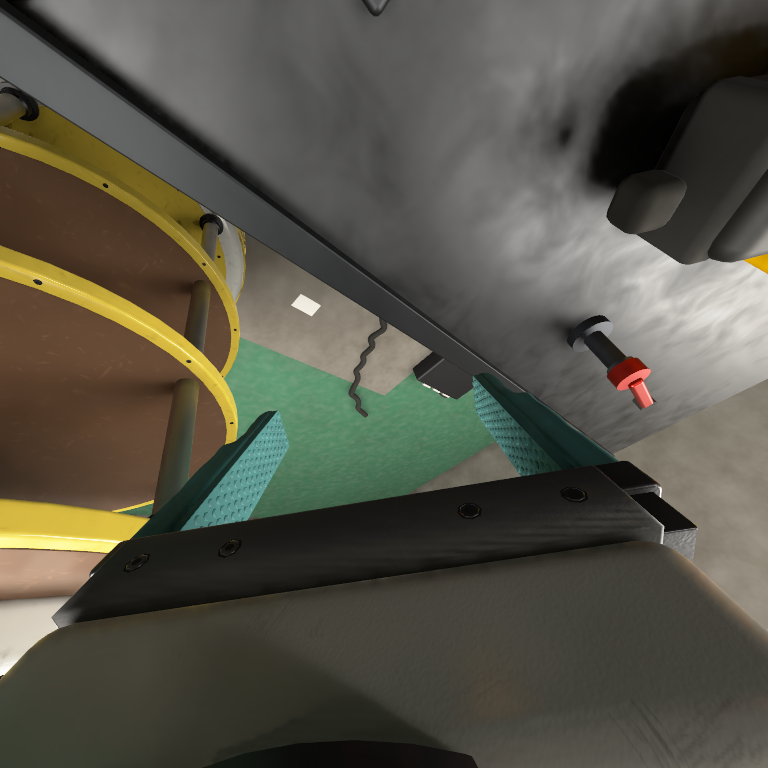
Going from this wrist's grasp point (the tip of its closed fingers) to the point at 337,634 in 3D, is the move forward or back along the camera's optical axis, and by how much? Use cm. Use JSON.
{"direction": "back", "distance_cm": 13.9}

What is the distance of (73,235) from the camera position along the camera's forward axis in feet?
1.522

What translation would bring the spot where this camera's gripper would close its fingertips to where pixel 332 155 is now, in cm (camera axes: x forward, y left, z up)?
(0.9, 2.7, 15.4)

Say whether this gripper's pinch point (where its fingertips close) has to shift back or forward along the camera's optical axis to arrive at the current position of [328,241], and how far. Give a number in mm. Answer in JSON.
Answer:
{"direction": "forward", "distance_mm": 48}

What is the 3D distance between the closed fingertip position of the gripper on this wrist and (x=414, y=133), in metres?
0.171

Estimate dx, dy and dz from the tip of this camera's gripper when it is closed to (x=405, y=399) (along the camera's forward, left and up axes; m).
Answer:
(1.654, -0.127, -0.073)

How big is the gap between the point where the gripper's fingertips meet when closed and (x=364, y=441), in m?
1.945

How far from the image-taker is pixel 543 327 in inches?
14.79

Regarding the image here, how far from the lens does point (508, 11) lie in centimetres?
16.6

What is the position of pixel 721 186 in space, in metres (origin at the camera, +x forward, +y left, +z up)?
(0.199, -0.209, 0.122)

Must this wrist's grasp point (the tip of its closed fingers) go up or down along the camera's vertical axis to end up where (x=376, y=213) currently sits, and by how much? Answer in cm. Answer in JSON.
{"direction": "up", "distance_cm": 13.6}

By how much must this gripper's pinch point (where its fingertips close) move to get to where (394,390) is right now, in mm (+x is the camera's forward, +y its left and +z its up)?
(1559, -61, -19)

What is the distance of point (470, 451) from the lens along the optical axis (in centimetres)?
269.3

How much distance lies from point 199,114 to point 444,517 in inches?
8.72

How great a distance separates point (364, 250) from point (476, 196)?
0.091 m

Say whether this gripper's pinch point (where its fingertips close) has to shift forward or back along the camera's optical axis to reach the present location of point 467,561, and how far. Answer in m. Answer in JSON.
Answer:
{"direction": "back", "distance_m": 0.130}

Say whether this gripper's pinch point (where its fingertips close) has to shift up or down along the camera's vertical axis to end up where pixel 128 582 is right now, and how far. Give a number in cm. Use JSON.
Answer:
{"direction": "down", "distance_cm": 2.3}

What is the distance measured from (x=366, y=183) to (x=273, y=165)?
0.189 ft

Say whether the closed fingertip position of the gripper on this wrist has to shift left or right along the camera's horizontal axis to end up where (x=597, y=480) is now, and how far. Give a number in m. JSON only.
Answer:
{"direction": "right", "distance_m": 0.048}

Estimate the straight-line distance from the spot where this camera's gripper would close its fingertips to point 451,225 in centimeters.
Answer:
16.2
